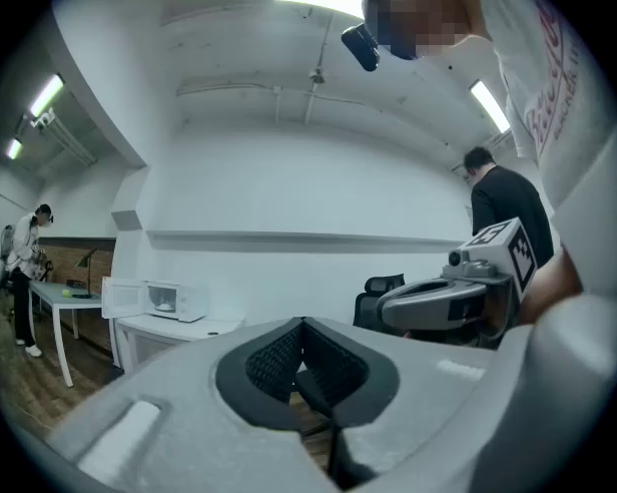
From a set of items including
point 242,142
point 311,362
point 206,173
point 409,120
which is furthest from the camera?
point 409,120

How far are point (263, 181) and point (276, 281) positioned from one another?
973 mm

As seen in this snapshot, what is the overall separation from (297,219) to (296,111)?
1563 millimetres

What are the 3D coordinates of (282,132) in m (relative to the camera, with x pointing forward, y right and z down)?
(1.618, -0.315, -1.435)

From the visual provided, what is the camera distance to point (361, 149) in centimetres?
181.0

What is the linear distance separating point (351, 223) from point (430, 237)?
1.220m

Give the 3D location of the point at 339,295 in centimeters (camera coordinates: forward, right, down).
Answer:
(142.5, 29.9, 47.6)

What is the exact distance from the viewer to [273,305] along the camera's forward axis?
1.290 meters

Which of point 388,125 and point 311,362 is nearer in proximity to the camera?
point 311,362

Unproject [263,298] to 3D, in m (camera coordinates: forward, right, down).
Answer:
(1.287, -0.399, 0.466)

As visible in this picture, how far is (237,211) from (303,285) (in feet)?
2.971

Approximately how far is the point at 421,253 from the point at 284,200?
6.048 feet

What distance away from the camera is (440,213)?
1879 mm

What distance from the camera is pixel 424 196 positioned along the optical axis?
6.141ft

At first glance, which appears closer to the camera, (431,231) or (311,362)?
(311,362)

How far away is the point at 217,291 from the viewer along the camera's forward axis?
3.993ft

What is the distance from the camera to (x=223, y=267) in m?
1.278

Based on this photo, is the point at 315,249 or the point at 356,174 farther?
the point at 356,174

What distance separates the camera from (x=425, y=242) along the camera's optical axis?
1.803 metres

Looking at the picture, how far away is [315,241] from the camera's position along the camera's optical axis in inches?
59.12

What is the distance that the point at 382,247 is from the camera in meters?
1.646

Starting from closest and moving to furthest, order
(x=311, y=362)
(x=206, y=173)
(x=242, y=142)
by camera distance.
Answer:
1. (x=311, y=362)
2. (x=206, y=173)
3. (x=242, y=142)

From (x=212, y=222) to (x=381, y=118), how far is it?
2542 mm
